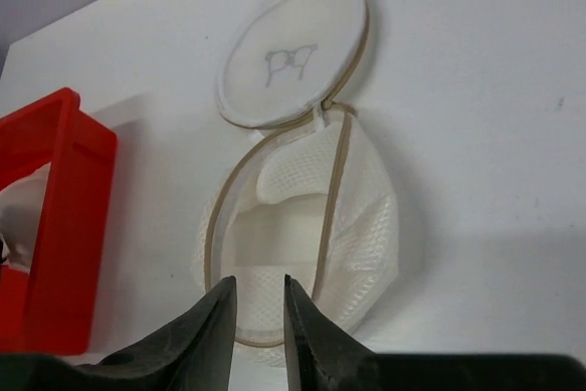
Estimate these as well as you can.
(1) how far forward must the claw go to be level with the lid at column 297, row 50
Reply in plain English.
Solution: About 293mm, forward only.
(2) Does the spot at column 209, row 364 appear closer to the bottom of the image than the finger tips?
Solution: Yes.
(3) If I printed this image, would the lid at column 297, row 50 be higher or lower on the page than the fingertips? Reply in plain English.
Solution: The lid at column 297, row 50 is higher in the image.
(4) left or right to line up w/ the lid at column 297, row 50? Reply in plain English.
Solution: I'd say right.
